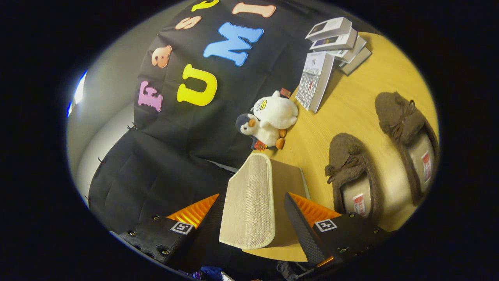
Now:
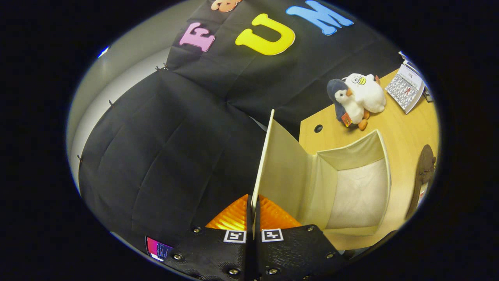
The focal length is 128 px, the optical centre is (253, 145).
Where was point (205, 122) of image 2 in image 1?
[175, 171]
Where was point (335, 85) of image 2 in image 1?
[238, 122]
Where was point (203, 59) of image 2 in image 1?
[160, 119]
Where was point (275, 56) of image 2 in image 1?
[209, 104]
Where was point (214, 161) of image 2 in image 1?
[188, 201]
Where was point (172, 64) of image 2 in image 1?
[138, 124]
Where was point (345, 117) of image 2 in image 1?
[258, 145]
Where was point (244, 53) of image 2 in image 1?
[187, 108]
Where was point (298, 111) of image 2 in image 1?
[243, 147]
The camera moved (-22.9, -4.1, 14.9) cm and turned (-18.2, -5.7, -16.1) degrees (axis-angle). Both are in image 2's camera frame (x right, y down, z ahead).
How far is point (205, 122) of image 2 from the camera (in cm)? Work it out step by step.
Same point in image 1: (175, 171)
Lens distortion: too large to triangulate
Depth ≈ 79.5 cm
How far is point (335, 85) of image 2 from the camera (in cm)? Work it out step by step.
Same point in image 1: (238, 122)
Lens distortion: too large to triangulate
Depth ≈ 32.0 cm
